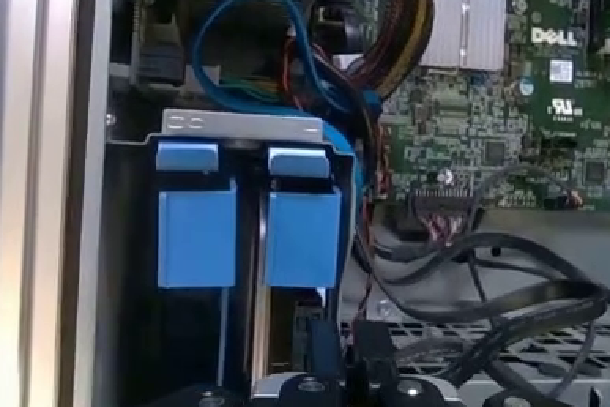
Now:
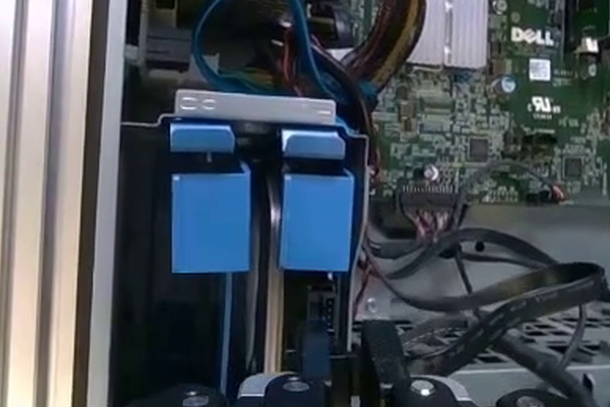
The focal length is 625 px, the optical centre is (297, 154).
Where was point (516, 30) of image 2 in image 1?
[536, 31]
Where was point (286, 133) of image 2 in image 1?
[272, 151]
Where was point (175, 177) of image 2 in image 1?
[162, 194]
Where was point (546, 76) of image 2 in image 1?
[567, 78]
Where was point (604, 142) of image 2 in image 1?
out of view
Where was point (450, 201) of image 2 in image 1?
[463, 205]
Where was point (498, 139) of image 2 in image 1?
[516, 142]
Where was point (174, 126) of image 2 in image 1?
[161, 145]
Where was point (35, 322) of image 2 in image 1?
[56, 316]
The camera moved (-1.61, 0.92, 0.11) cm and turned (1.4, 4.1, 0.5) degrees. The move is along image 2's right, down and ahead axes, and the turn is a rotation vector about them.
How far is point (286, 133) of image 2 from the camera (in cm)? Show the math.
Match in image 1: (272, 151)
Lens distortion: small
Without the rotation = (272, 151) rotated by (-1.4, -4.1, -0.5) degrees = (227, 167)
Shift in x = 227 - 286 = -59 px
Pixels from centre = 227 - 297 = -70 px
Depth = (focal length * move right - pixels from centre * move ahead) / shift = (625 * (-1.61) - (-70) * 0.11) / (-59) = (-1006.25 - (-7.7)) / (-59) = -998.55 / (-59) = 16.9 cm
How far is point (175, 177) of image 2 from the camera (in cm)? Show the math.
Match in image 1: (162, 194)
Lens distortion: small
Without the rotation = (162, 194) rotated by (-1.4, -4.1, -0.5) degrees = (114, 212)
Shift in x = 114 - 175 = -61 px
Pixels from centre = 114 - 297 = -183 px
Depth = (focal length * move right - pixels from centre * move ahead) / shift = (625 * (-1.61) - (-183) * 0.11) / (-61) = (-1006.25 - (-20.13)) / (-61) = -986.12 / (-61) = 16.2 cm
